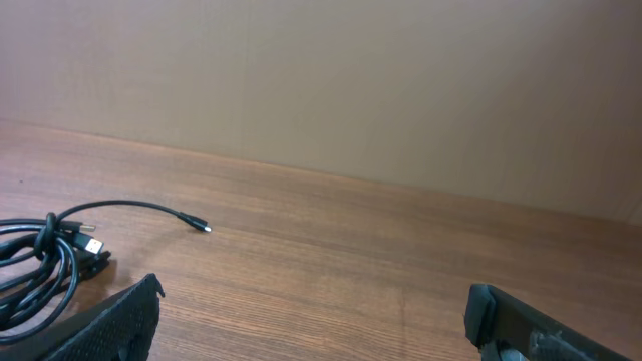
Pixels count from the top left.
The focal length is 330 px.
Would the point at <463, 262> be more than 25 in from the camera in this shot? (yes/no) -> No
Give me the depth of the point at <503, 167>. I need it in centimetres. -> 58.7 cm
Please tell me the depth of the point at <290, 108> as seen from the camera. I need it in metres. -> 0.597 m
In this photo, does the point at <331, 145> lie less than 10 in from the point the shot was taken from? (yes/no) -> No
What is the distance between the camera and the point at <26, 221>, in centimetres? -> 30.7 cm
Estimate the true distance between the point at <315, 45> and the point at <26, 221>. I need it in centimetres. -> 45.0 cm
